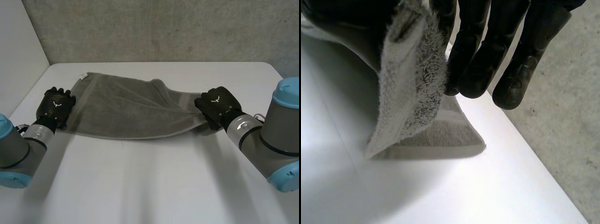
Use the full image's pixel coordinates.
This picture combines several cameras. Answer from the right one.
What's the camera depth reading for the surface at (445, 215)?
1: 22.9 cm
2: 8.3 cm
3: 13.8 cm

1

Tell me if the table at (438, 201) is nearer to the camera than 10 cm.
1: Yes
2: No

2

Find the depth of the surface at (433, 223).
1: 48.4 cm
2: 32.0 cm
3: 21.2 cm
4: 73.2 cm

3

